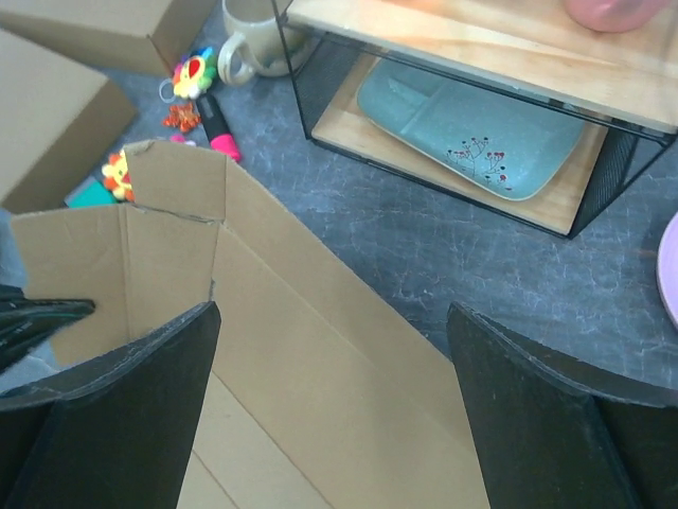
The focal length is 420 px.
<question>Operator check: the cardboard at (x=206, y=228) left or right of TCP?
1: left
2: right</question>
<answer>1: left</answer>
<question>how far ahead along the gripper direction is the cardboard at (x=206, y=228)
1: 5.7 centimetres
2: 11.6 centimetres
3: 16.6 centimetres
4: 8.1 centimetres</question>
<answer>2: 11.6 centimetres</answer>
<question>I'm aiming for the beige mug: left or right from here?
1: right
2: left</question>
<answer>2: left</answer>
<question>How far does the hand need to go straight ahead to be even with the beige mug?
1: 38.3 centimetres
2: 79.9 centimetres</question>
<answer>1: 38.3 centimetres</answer>
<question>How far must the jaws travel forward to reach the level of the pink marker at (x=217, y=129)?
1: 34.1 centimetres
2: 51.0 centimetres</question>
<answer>1: 34.1 centimetres</answer>
